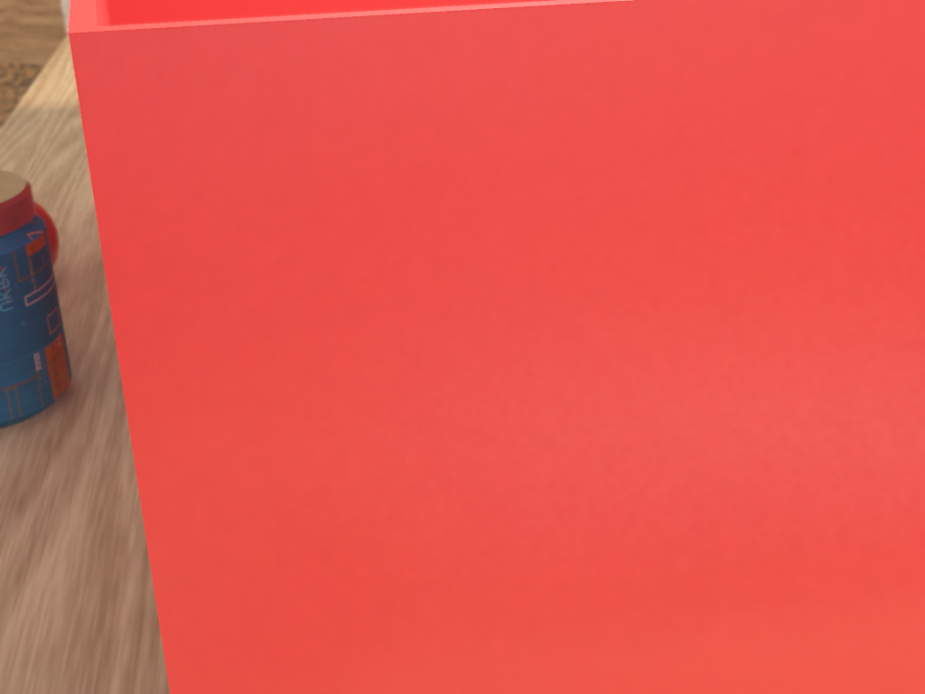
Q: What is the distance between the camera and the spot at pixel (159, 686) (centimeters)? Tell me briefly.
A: Depth: 36.6 centimetres.
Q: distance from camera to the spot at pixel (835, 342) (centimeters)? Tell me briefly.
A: It's about 27.6 centimetres away.
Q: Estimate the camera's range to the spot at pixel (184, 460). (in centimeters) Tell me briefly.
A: Roughly 23.9 centimetres.
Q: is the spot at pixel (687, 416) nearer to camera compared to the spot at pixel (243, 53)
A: Nope
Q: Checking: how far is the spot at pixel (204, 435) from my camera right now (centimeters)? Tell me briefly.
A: I'd estimate 23.8 centimetres.
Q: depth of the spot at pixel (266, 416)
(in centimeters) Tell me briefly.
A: About 24.1 centimetres.
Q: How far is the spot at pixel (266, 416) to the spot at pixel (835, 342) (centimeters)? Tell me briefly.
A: 13.7 centimetres
